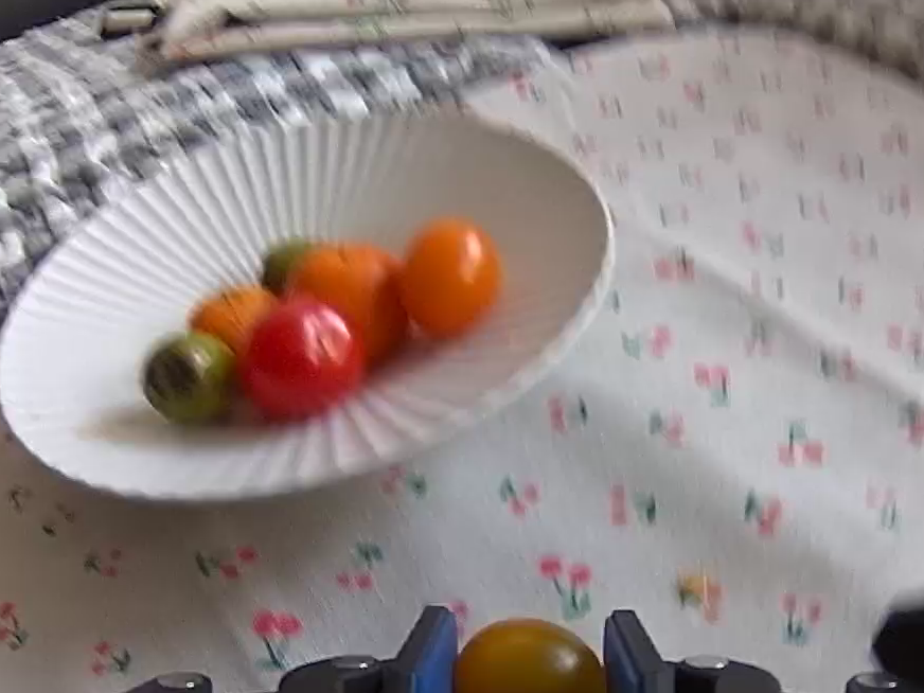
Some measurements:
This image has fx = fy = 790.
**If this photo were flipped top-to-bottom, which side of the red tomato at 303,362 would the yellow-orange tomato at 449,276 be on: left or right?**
right

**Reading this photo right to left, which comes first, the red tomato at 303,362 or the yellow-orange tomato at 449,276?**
the yellow-orange tomato

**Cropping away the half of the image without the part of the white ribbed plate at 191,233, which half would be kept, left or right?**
left

